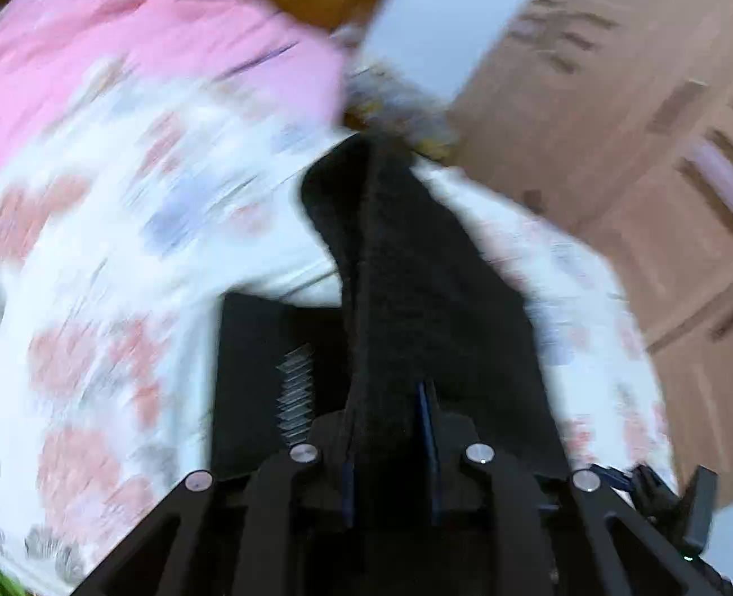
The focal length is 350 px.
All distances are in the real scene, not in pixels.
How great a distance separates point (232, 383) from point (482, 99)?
158.1 centimetres

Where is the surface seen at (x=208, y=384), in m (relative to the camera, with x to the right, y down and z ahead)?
(-0.115, 0.061, 0.227)

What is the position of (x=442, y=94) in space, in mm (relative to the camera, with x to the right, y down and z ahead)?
(377, -1070, 1580)

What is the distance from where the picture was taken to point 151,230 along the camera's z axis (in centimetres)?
28.3

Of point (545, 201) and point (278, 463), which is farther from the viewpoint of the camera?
point (545, 201)

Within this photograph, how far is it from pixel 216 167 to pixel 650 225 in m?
0.843

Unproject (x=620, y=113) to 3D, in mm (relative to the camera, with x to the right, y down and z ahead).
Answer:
(678, -514, 664)

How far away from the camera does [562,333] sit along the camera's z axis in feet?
1.467

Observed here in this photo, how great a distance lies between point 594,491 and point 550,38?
1.514 meters

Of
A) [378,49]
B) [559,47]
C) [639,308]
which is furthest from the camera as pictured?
[378,49]

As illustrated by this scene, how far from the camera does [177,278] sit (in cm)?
26.6

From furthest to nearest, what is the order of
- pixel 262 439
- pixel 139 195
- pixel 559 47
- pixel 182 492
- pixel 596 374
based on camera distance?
pixel 559 47
pixel 596 374
pixel 139 195
pixel 262 439
pixel 182 492

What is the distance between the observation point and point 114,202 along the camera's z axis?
0.923ft

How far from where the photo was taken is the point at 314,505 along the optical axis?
0.213 feet

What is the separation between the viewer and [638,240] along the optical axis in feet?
2.008

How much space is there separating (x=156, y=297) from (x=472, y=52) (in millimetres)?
1784

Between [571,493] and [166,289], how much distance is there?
29.4 cm

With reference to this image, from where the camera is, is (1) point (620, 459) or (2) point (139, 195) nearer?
(2) point (139, 195)

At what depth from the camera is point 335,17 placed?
1120mm

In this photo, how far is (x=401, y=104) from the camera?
1.278m

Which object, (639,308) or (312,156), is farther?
(639,308)

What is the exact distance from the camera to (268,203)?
1.159 feet
